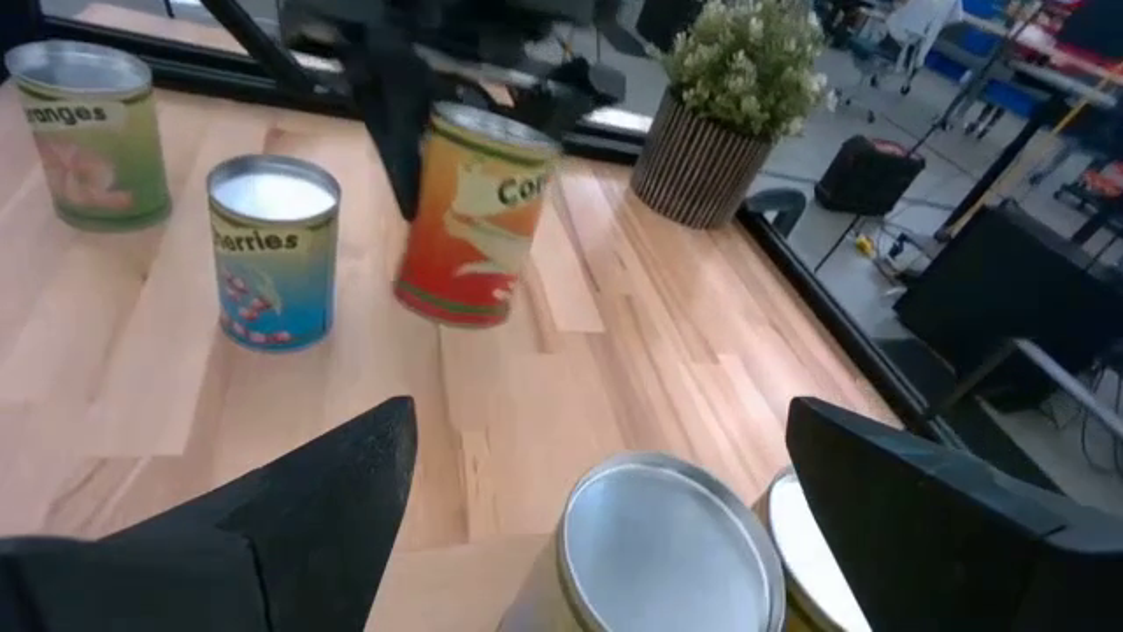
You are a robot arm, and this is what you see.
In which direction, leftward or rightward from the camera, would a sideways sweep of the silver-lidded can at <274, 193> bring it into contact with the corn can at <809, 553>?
rightward
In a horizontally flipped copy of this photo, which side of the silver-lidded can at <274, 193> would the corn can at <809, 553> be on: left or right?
left
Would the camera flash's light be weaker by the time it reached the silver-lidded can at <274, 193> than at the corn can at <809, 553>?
yes
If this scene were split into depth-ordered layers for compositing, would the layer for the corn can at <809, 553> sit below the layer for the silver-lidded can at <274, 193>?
no
